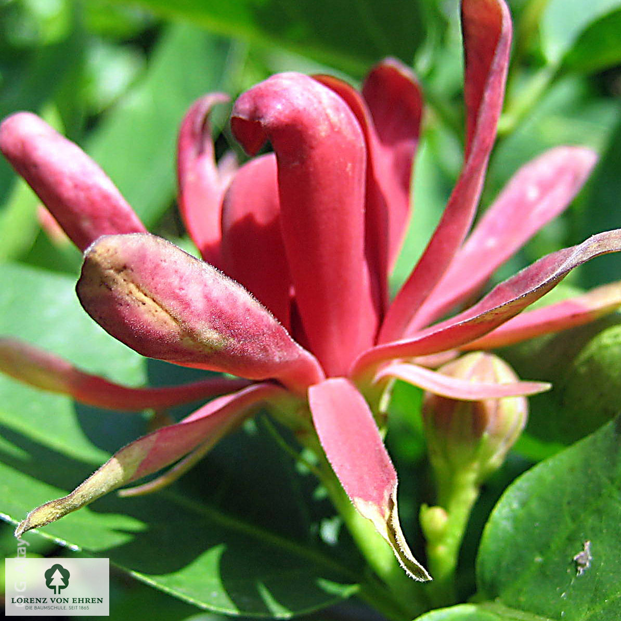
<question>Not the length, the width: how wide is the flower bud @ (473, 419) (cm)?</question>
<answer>0.9</answer>
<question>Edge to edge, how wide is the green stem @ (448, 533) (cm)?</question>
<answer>0.4</answer>
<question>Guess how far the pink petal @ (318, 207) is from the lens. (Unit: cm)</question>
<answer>9.9</answer>
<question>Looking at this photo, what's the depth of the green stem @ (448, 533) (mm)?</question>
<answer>112</answer>
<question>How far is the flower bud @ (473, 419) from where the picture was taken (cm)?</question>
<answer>11.0</answer>
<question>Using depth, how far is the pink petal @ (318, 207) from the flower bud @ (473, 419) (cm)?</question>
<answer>2.5</answer>
